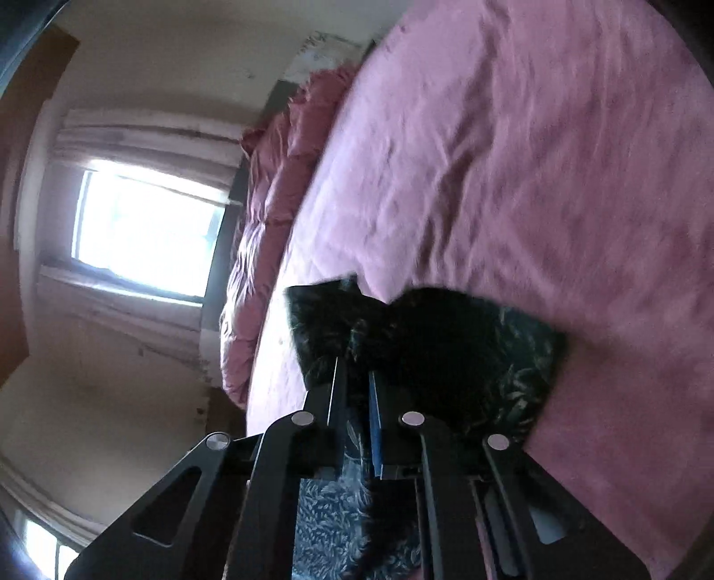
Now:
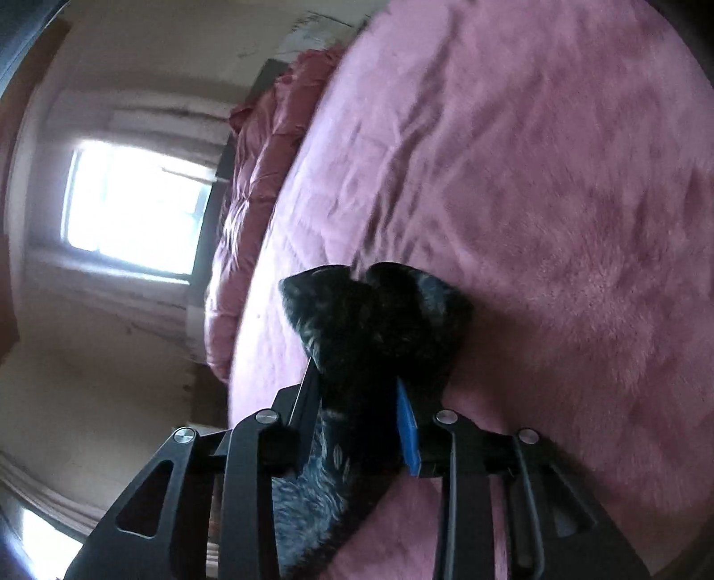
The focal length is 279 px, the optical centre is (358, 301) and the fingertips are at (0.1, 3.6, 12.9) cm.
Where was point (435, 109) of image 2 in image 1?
[485, 129]
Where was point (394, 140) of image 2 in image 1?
[442, 160]
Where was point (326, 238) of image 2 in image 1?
[364, 262]
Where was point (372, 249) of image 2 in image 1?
[428, 276]
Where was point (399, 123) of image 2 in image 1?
[444, 142]
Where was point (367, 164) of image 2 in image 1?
[410, 186]
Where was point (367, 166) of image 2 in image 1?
[410, 188]
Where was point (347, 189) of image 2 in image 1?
[387, 212]
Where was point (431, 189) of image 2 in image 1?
[495, 215]
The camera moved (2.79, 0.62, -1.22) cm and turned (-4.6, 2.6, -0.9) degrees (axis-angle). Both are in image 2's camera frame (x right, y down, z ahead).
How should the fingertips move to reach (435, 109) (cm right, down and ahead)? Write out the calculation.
Same point in image 1: (485, 129)
Lens distortion: too large to triangulate
Estimated depth ≈ 14.8 cm
Right of the camera ≈ 5.1 cm
Down from the camera ≈ -12.8 cm
From the fingertips = (right, down, depth) - fingertips = (5.1, -12.8, 14.8) - (0.1, 3.6, 12.9) = (5.0, -16.4, 1.9) cm
Between the fingers? no
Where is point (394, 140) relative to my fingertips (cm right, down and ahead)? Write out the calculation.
Same point in image 1: (442, 160)
Lens distortion: too large to triangulate
Estimated depth ≈ 19.5 cm
Right of the camera ≈ 2.9 cm
Down from the camera ≈ -12.9 cm
From the fingertips = (right, down, depth) - fingertips = (2.9, -12.9, 19.5) - (0.1, 3.6, 12.9) = (2.8, -16.5, 6.6) cm
Between the fingers? no
